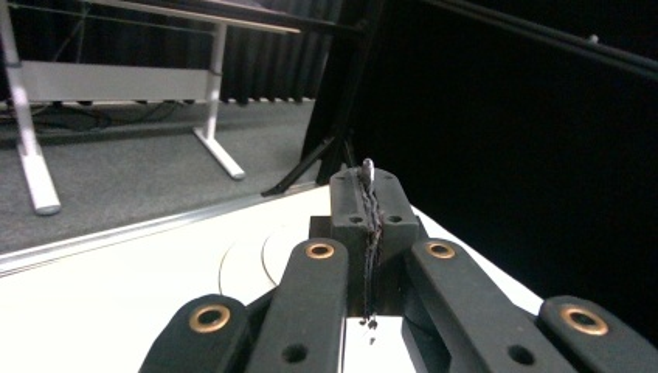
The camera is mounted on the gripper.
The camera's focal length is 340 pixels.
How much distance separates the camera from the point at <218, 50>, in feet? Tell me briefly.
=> Roughly 5.3 feet.
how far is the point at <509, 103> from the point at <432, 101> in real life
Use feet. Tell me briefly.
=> Best guess: 0.9 feet.
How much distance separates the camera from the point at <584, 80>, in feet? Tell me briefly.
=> Estimated at 3.0 feet.
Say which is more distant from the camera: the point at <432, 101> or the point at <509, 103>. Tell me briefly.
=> The point at <432, 101> is further.
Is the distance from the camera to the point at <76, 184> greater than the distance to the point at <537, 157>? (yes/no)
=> Yes
